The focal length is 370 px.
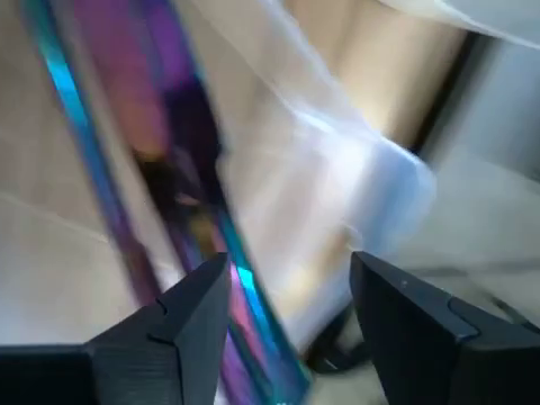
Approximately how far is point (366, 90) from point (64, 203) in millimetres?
181

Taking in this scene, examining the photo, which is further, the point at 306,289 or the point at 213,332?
the point at 306,289

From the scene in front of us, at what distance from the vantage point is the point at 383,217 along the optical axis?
0.290m

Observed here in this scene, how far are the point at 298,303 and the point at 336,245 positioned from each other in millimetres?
58

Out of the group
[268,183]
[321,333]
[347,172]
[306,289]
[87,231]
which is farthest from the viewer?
[321,333]

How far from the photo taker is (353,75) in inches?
8.52

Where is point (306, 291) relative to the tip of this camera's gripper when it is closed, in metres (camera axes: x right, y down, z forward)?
(0.022, 0.054, 0.189)

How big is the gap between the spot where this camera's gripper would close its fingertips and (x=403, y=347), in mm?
41

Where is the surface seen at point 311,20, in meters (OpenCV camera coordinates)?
(0.021, -0.093, 0.186)

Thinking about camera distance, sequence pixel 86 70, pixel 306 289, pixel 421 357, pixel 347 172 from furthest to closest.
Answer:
pixel 306 289, pixel 347 172, pixel 86 70, pixel 421 357

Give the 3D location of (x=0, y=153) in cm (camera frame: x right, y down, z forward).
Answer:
(-11.2, -2.0, 14.8)

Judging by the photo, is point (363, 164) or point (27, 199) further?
point (363, 164)

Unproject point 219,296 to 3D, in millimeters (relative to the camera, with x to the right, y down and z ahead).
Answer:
(-12, 22, 86)

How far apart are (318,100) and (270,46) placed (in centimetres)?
4.6

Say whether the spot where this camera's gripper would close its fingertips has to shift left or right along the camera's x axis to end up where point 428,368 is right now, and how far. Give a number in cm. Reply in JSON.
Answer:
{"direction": "right", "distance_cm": 2.1}

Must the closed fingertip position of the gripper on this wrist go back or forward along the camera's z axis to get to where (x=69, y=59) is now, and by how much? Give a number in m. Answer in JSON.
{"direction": "forward", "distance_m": 0.025}

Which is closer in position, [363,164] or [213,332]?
[213,332]

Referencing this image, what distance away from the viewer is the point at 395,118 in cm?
25.1

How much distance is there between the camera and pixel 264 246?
0.822 feet

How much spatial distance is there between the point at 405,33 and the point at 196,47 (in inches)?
5.15

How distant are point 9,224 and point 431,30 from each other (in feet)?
0.846

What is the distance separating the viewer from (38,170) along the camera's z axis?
0.519 feet

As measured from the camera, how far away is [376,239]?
0.969 feet

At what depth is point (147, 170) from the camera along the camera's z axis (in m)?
0.147

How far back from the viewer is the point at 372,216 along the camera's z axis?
288 mm

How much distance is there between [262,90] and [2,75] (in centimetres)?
11.4

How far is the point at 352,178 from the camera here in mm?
260
